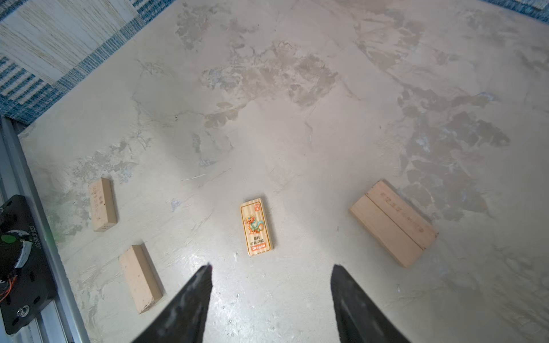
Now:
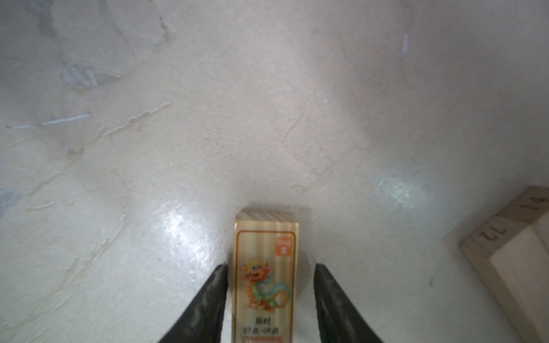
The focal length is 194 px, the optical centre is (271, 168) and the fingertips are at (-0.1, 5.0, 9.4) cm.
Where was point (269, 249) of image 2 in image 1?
[252, 210]
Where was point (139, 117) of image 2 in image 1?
[221, 172]
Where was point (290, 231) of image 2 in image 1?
[258, 201]
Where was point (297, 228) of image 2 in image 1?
[260, 200]
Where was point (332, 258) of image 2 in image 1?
[291, 219]
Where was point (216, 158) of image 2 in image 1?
[245, 183]
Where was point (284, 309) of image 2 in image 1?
[263, 230]
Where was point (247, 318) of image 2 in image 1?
[250, 238]
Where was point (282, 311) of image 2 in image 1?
[263, 231]
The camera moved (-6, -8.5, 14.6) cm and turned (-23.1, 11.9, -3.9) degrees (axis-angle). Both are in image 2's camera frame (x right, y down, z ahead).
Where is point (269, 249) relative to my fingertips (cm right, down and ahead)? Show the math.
Match in image 1: (252, 210)
Lens distortion: small
Without the rotation = (252, 210) rotated by (23.1, -11.9, 3.9) degrees = (209, 128)
Shift in y = 128 − 249 = -121 px
Pixels from centre = 128 − 168 = -40 px
Depth = (focal length × move down − pixels from centre × move ahead) / shift = (194 × (-8.5) − (-40) × 14.6) / (-121) = (-1649 − (-584)) / (-121) = -1065 / (-121) = 8.8 cm
Right of the camera ≈ -0.1 cm
Down from the camera ≈ 3.5 cm
From the fingertips = (right, down, depth) − fingertips = (-0.1, 3.5, 8.8) − (-0.1, 5.0, 9.4) = (0.0, -1.5, -0.6) cm
Between the fingers? maybe
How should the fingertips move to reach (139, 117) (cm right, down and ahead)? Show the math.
Match in image 1: (221, 172)
Lens distortion: small, but non-square pixels can throw off triangulation
Estimated depth ≈ 9.5 cm
Right of the camera = (x − centre x) × depth / focal length = (139 − 271) × 9.5 / 194 = -6.5 cm
Down from the camera = (y − centre y) × depth / focal length = (117 − 168) × 9.5 / 194 = -2.5 cm
From the fingertips = (right, down, depth) − fingertips = (-6.5, -2.5, 9.5) − (-0.1, 5.0, 9.4) = (-6.4, -7.5, 0.1) cm
Between the fingers? no
